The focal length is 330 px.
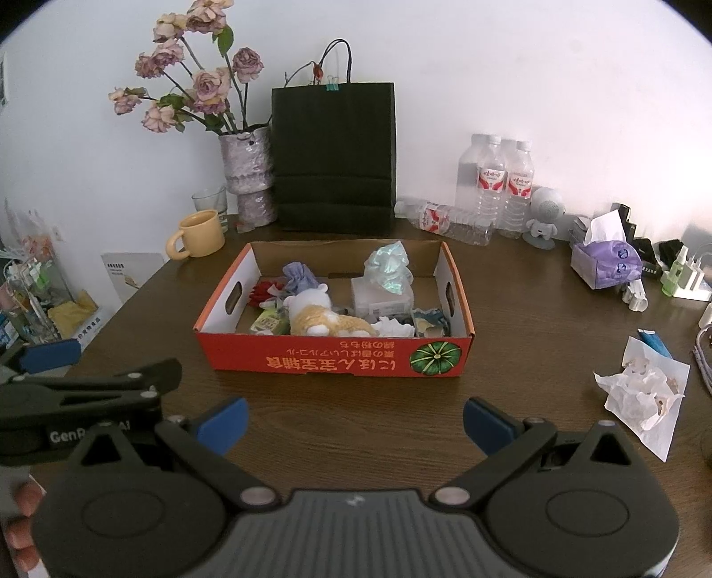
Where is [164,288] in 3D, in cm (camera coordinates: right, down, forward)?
(-38.8, -6.6, 58.6)

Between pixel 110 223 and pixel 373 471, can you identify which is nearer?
pixel 373 471

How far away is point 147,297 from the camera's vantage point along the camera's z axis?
566mm

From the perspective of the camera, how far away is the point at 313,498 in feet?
0.177

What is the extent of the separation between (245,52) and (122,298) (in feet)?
4.251

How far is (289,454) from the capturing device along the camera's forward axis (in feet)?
1.075

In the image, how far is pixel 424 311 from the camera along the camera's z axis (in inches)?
18.35

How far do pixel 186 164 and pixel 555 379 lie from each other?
1027 millimetres

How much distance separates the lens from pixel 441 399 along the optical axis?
14.77 inches

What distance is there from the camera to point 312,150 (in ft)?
2.003

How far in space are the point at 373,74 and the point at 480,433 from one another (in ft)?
2.414

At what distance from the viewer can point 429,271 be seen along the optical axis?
1.804 ft

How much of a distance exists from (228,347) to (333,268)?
0.245m

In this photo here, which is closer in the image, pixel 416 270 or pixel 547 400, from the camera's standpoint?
pixel 547 400

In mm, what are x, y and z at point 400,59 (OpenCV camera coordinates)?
(93, -554, 535)

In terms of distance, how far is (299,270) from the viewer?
0.527m

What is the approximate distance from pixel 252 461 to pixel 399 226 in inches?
22.95

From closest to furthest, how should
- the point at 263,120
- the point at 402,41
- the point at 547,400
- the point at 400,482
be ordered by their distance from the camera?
the point at 400,482
the point at 547,400
the point at 402,41
the point at 263,120

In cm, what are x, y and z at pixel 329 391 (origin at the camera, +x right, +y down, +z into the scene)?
(-3.3, 8.4, 39.0)

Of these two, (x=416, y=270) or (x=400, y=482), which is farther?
(x=416, y=270)

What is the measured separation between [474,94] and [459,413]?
633 millimetres

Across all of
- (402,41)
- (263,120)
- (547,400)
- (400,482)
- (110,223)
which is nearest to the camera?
(400,482)

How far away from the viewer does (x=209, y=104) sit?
48.8cm
